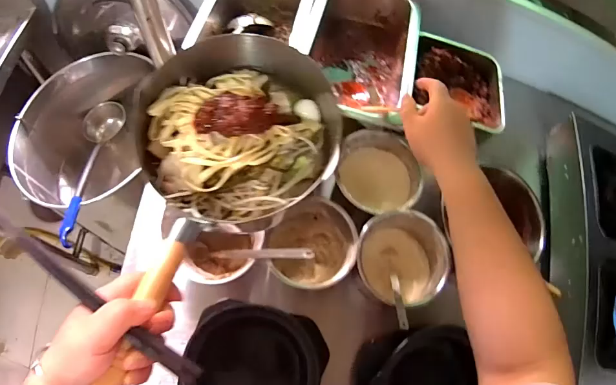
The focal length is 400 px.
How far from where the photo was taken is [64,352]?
0.741ft

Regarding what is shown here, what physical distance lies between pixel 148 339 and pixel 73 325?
5.6cm

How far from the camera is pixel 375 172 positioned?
0.640 meters

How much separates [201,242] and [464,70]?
55.8cm

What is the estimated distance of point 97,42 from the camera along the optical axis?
93.1 centimetres

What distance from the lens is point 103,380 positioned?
23.2cm

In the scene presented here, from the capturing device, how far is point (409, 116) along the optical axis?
1.367 ft

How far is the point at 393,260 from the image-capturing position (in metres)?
0.612

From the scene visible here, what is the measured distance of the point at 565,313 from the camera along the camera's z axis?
0.553m

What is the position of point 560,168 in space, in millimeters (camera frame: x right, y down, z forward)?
(503, -68, 682)

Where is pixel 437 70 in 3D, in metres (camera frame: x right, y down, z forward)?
(0.231, -0.225, 0.667)

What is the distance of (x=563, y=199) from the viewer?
647 mm

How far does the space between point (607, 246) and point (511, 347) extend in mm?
418

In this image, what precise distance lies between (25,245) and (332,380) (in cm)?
58.7

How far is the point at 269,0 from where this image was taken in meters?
0.764

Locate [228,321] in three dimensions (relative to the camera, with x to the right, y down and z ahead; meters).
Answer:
(-0.104, 0.168, 0.496)
